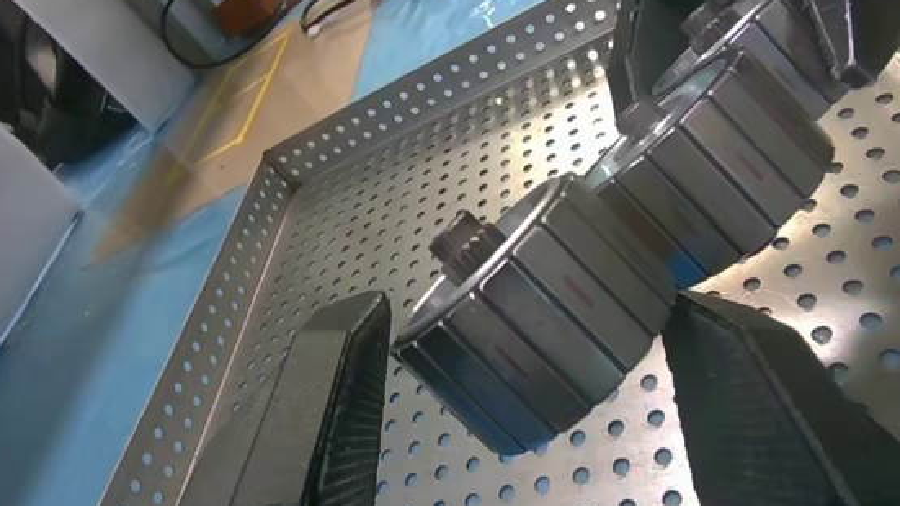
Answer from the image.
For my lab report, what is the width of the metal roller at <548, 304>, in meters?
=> 0.034 meters.
